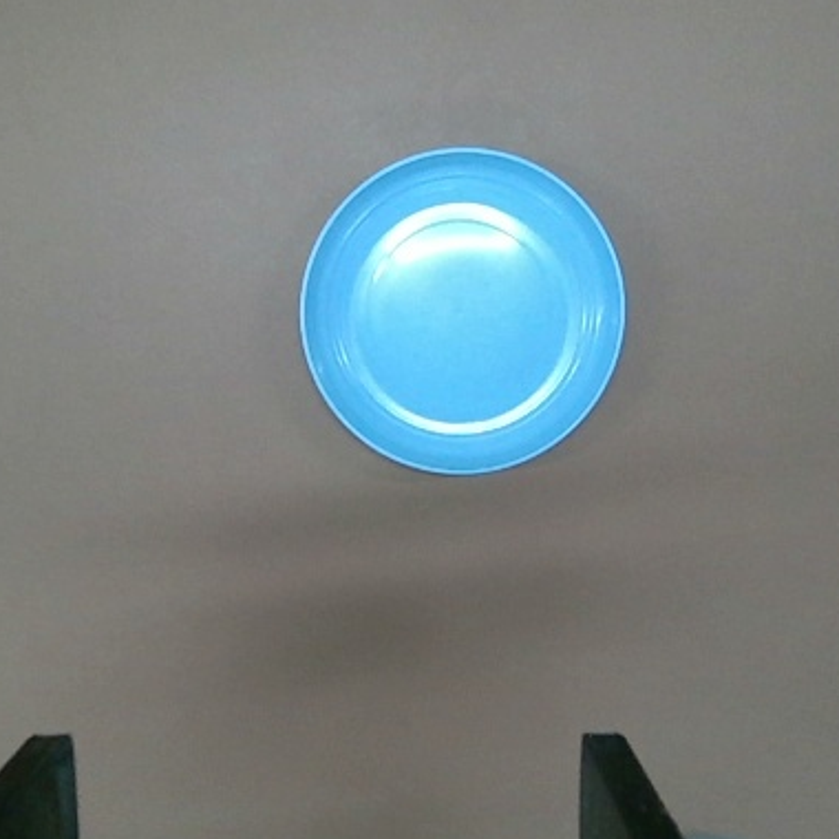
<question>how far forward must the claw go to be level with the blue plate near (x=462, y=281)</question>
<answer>The forward distance from the fingertips along the approach axis to the blue plate near (x=462, y=281) is 38.6 centimeters.</answer>
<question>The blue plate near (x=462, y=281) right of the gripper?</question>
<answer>yes</answer>
